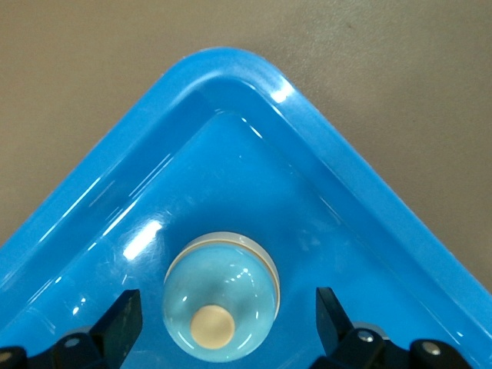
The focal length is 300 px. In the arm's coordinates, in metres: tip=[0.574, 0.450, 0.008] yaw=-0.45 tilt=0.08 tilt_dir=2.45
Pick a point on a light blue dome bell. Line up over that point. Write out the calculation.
Light blue dome bell: at (221, 304)
Going straight down, the gripper lands at: (228, 294)
Error right in the image ≈ 0.001 m
Error up in the image ≈ 0.009 m (as if seen from straight overhead; perspective puts the point's pixel below the landing spot)
Image right, in the arm's axes = (cos(yaw), sin(yaw)) = (cos(-0.45), sin(-0.45)) = (0.900, -0.435)
Image up, in the arm's axes = (-sin(yaw), cos(yaw)) = (0.435, 0.900)
Move = error right × image right + error up × image up = 0.001 × (0.900, -0.435) + 0.009 × (0.435, 0.900) = (0.005, 0.008) m
New position = tip + move = (0.574, 0.450) + (0.005, 0.008) = (0.579, 0.458) m
Length of the move = √(0.005² + 0.008²) = 0.009 m
Lined up before the move (within 0.02 m)? 0.009 < 0.02, so yes
